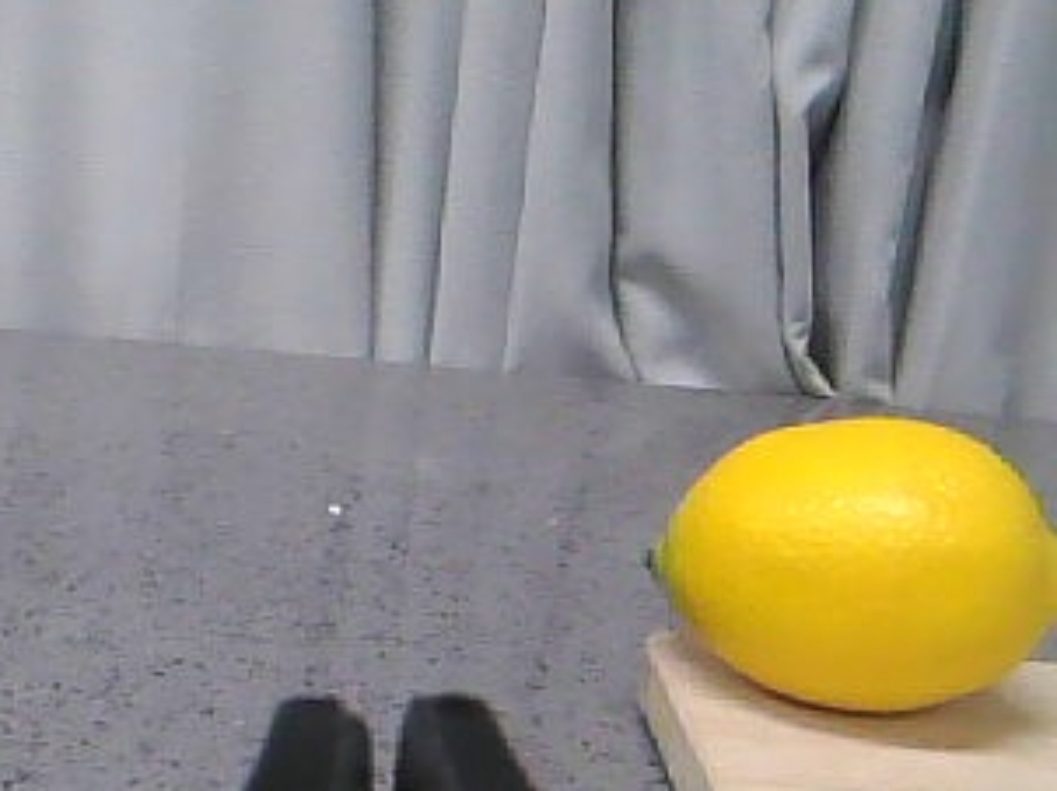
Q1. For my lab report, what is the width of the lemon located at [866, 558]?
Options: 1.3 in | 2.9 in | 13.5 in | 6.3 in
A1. 2.9 in

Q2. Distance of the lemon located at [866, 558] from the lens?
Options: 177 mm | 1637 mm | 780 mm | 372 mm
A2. 372 mm

